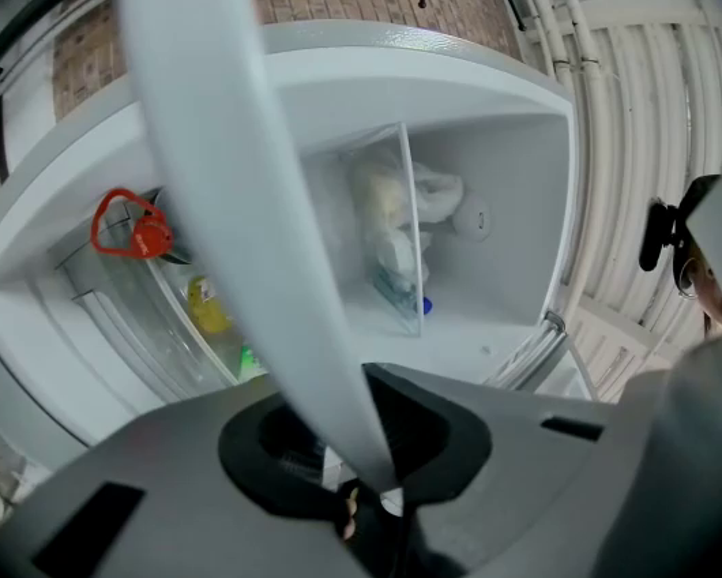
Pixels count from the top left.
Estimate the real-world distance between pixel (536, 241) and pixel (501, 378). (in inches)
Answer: about 10.3 in
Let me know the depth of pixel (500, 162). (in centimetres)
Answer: about 30.9 cm
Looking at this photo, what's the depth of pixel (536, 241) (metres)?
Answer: about 0.322 m
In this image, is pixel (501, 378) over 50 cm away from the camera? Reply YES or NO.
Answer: NO
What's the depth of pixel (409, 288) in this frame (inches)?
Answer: about 18.5 in
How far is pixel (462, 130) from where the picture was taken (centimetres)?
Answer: about 33.3 cm
